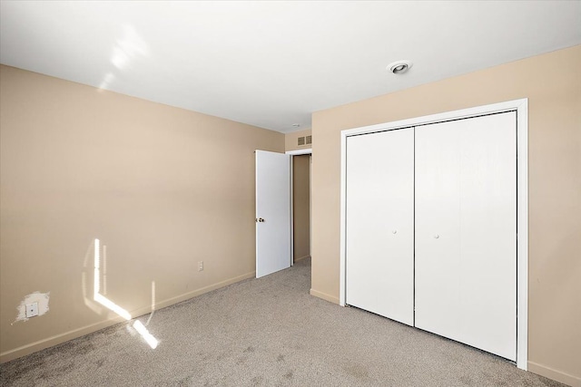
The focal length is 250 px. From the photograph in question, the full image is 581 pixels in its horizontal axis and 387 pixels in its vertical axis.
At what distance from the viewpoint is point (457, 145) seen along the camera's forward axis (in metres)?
2.20

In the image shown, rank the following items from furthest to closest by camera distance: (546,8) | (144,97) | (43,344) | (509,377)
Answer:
(144,97) → (43,344) → (509,377) → (546,8)

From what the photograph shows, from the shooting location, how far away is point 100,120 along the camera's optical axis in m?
2.47

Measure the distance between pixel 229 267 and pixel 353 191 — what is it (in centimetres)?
212

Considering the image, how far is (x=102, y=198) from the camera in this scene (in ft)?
8.13

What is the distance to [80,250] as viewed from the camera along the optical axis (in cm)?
234

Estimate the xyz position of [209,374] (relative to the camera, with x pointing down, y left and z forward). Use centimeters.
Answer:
(135, 60, 183)

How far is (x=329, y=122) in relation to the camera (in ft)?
10.1

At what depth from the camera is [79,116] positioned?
2344 mm

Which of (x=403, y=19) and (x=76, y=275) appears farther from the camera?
(x=76, y=275)

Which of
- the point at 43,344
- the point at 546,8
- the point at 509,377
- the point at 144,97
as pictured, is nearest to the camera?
the point at 546,8

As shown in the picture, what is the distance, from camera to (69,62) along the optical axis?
1947 millimetres

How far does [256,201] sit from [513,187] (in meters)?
2.98

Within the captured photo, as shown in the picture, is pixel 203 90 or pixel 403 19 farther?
pixel 203 90

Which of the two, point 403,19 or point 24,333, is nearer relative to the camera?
point 403,19

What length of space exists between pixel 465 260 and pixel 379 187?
101 centimetres

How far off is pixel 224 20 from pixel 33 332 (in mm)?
2919

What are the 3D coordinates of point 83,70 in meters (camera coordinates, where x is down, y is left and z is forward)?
(-1.04, 1.75, 2.08)

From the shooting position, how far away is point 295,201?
15.3 feet

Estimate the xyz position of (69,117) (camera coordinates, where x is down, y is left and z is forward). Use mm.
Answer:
(-708, 2052, 2287)

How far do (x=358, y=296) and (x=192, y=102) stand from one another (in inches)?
117

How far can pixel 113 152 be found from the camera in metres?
2.55

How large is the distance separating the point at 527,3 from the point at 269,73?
170 centimetres
